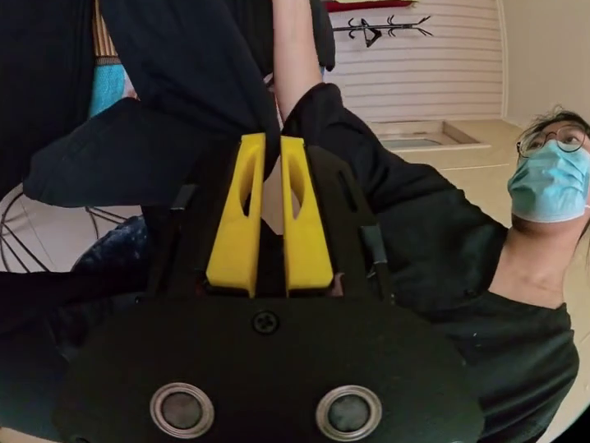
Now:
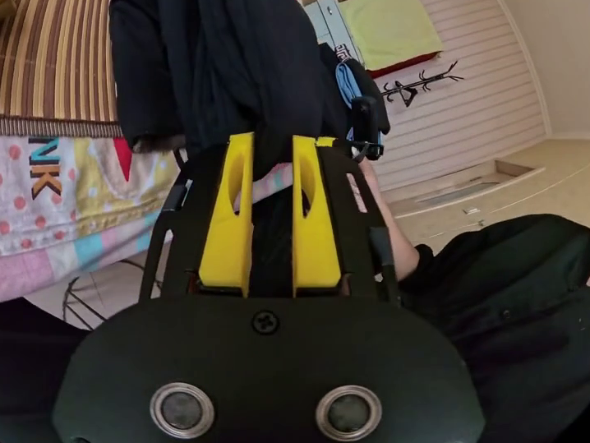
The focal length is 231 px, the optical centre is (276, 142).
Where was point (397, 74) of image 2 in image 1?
[365, 12]
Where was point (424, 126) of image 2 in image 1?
[380, 70]
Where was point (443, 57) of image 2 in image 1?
[417, 8]
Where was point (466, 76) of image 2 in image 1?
[435, 34]
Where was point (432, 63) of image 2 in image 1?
[404, 11]
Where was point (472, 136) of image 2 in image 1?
[426, 92]
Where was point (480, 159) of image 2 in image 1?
[428, 116]
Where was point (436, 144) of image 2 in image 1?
[389, 90]
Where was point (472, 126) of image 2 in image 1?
[428, 83]
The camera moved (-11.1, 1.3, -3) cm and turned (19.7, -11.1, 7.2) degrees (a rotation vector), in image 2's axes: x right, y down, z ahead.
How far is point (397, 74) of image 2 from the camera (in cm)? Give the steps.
In image 1: (365, 12)
Lens distortion: too large to triangulate
Depth by eye ≈ 254.6 cm
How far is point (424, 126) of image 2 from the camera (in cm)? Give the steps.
In image 1: (380, 70)
Lens distortion: too large to triangulate
Depth by eye ≈ 251.2 cm
